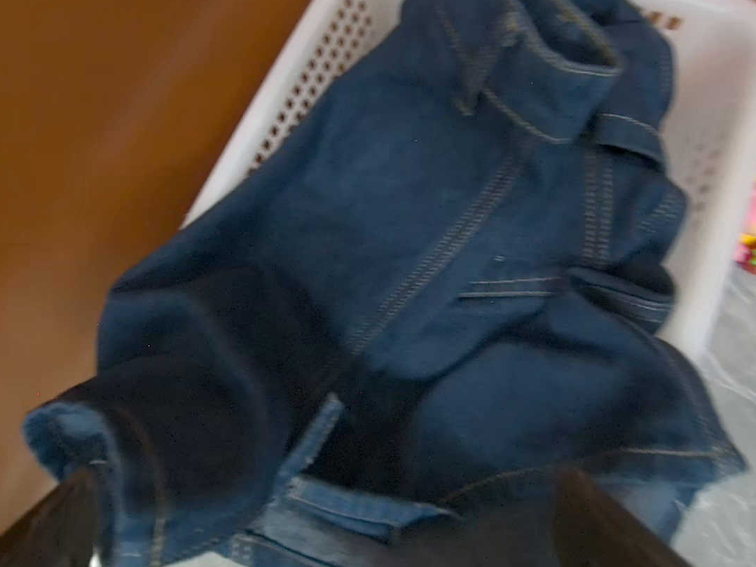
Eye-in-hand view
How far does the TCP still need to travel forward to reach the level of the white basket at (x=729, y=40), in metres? 0.216
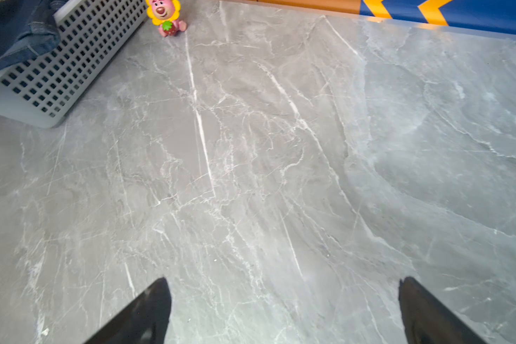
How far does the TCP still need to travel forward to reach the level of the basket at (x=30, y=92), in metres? 0.258
